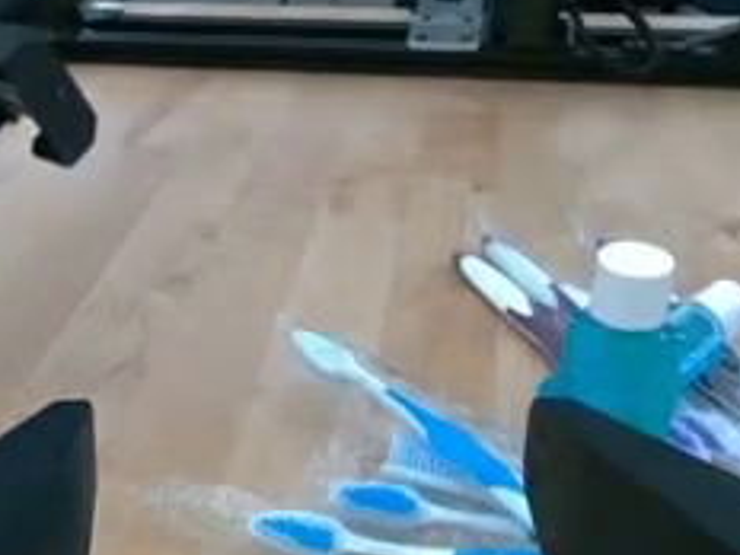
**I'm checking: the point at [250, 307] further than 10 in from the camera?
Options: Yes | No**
Yes

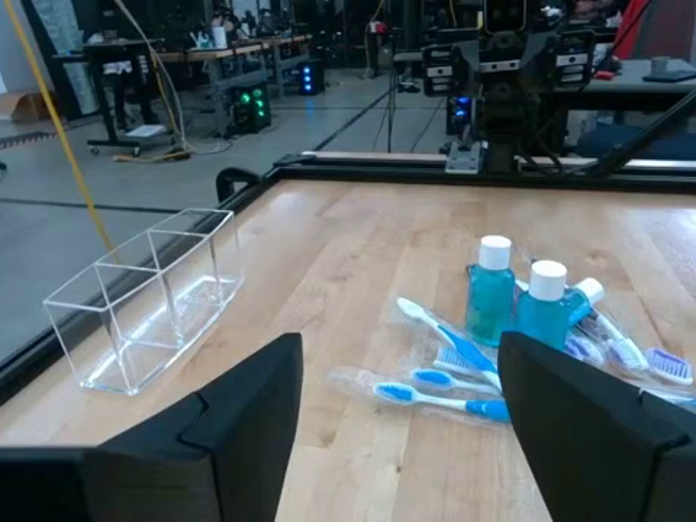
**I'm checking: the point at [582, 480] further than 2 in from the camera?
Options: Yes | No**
Yes

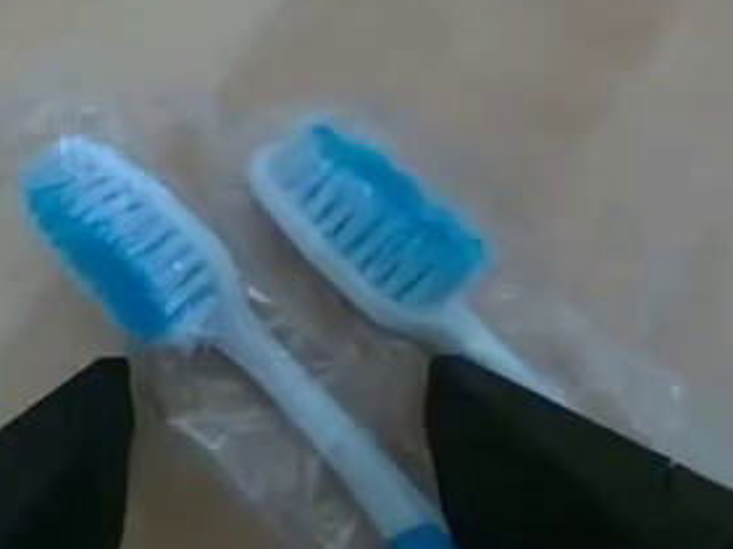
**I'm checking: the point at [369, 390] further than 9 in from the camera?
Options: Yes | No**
No

